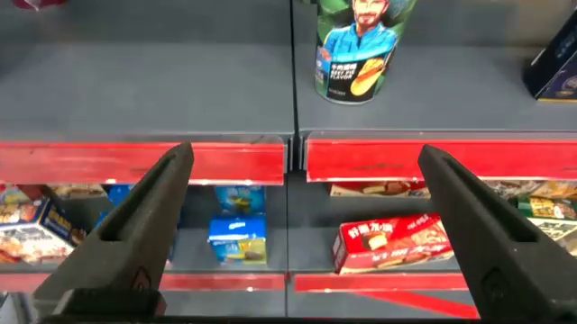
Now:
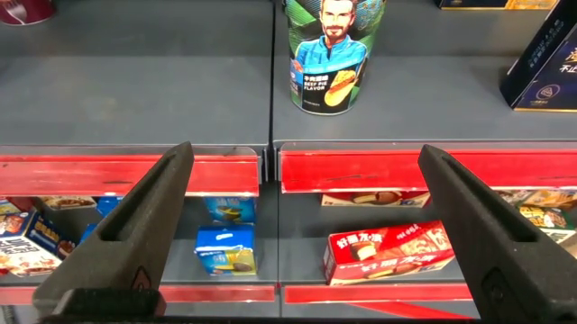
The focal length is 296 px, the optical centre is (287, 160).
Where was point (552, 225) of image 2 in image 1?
[562, 216]
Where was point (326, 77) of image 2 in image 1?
[354, 66]
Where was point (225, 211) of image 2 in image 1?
[236, 200]
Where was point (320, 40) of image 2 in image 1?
[351, 28]
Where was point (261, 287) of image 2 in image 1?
[271, 276]
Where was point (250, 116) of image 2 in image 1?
[274, 105]
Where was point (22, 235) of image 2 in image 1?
[37, 223]
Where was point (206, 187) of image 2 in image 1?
[230, 176]
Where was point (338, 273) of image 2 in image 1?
[349, 262]
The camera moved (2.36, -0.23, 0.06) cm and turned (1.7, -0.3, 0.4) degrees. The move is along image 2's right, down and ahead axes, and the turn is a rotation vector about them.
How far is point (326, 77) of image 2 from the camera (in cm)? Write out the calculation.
Match in image 1: (354, 66)
Lens distortion: small
Corrected for the turn = (354, 66) rotated by (-1.7, 0.3, -0.4) degrees = (354, 75)
Disparity in x = 354 - 326 = 28 px
Pixels from centre = 354 - 287 = 67 px
Depth = (focal length * move right - pixels from centre * move ahead) / disparity = (296 * 2.36 - 67 * 0.06) / 28 = (698.56 - 4.02) / 28 = 694.54 / 28 = 24.8 cm
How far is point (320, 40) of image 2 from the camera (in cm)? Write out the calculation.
Match in image 1: (351, 28)
Lens distortion: small
Corrected for the turn = (351, 28) rotated by (-1.7, 0.3, -0.4) degrees = (351, 38)
Disparity in x = 351 - 320 = 31 px
Pixels from centre = 351 - 287 = 64 px
Depth = (focal length * move right - pixels from centre * move ahead) / disparity = (296 * 2.36 - 64 * 0.06) / 31 = (698.56 - 3.84) / 31 = 694.72 / 31 = 22.4 cm
